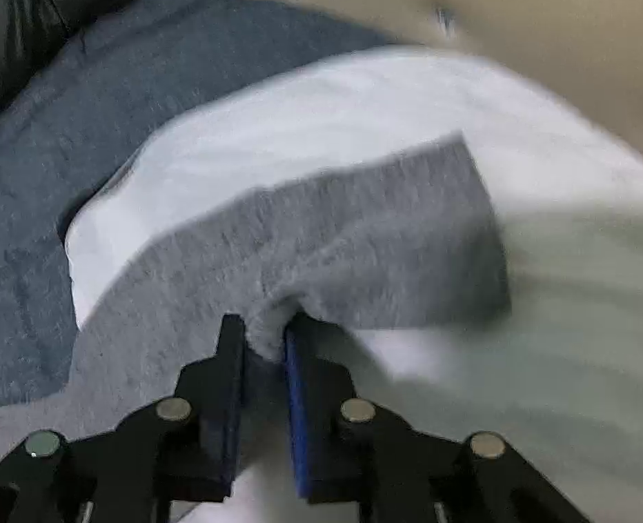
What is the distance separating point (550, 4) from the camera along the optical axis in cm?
21.9

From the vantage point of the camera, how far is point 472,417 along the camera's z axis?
12.9 cm

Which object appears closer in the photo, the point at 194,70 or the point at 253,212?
the point at 253,212

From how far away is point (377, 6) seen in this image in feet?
1.233

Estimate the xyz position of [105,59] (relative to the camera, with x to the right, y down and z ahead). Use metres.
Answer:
(-0.339, -0.320, 0.555)

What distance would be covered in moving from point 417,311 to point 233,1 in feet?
1.836

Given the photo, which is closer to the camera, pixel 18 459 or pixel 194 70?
pixel 18 459

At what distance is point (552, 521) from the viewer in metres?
0.053

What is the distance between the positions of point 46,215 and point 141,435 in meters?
0.463

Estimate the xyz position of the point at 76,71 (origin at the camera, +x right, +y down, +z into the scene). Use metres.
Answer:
(-0.396, -0.309, 0.558)

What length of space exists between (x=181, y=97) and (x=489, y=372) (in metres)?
0.436

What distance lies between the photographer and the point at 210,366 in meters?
0.096

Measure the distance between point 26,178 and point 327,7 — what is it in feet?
1.515

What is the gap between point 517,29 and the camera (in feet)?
0.860

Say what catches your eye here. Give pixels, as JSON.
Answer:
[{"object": "white pillow", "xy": [573, 299]}]

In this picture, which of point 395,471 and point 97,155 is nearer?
point 395,471

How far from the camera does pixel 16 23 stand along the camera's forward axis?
0.485 meters

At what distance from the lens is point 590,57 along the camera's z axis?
22.4 cm
